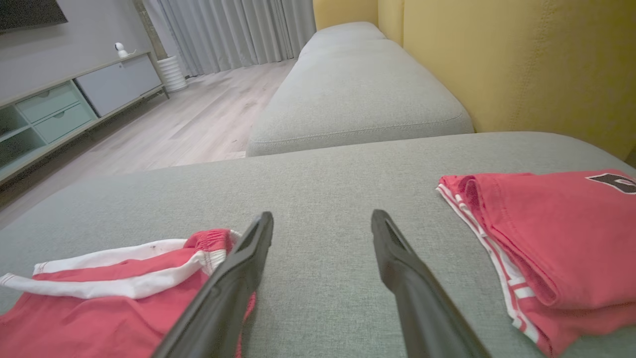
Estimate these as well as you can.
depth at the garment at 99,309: 21.0 centimeters
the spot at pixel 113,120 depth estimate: 247.0 centimeters
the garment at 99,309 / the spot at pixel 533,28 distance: 70.9 centimeters
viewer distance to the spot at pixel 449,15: 68.5 centimeters
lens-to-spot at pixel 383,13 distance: 190.3 centimeters
